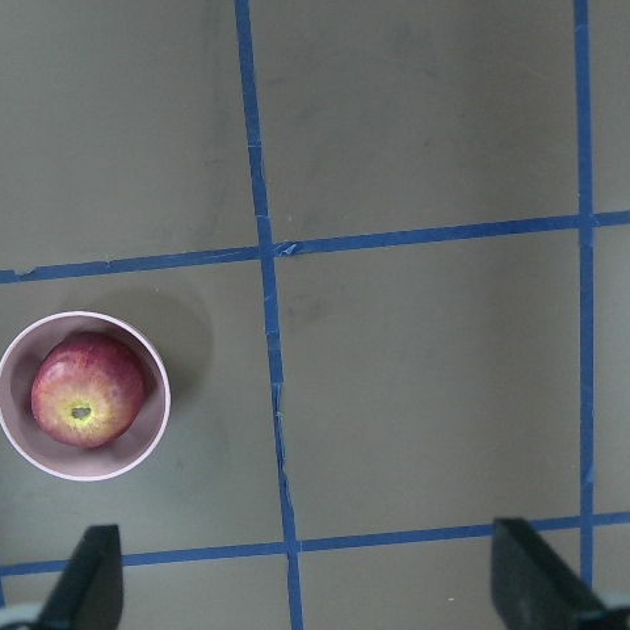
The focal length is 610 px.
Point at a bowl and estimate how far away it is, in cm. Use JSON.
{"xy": [116, 458], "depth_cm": 44.0}
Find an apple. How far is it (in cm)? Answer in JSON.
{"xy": [89, 393], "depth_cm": 40.0}
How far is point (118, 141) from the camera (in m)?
0.438
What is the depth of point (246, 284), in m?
0.455
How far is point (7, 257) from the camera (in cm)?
45.3
